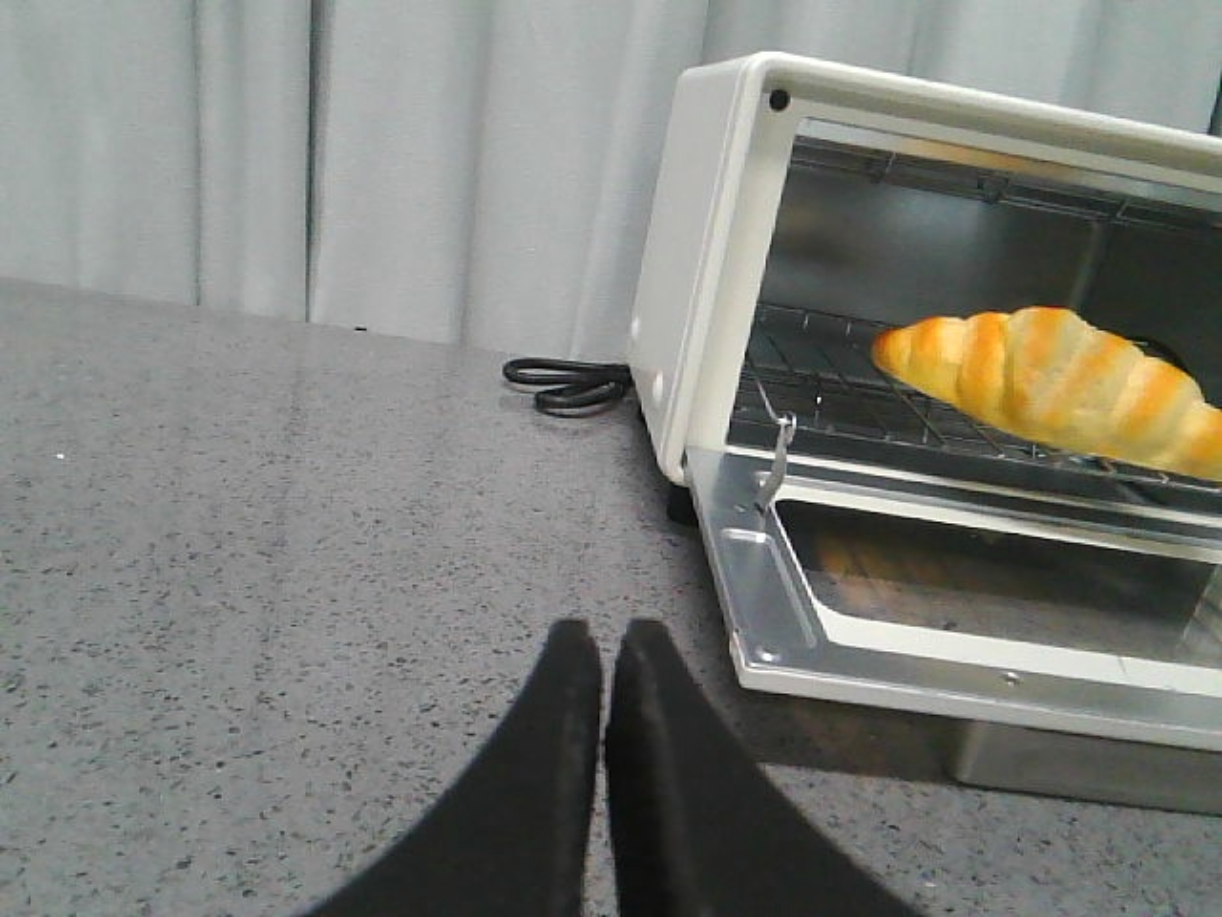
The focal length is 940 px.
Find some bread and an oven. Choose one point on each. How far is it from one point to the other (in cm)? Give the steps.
Bread: at (1037, 373), depth ≈ 37.6 cm
Oven: at (892, 602), depth ≈ 39.4 cm
Offset across the image ≈ 10.8 cm
Depth offset = 39.4 - 37.6 = 1.8 cm
Straight-line distance = √(offset across the image² + depth offset²) = √(10.8² + 1.8²) = 10.9 cm
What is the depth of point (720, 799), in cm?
7.5
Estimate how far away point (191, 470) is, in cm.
40.5
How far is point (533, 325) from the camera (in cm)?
68.2
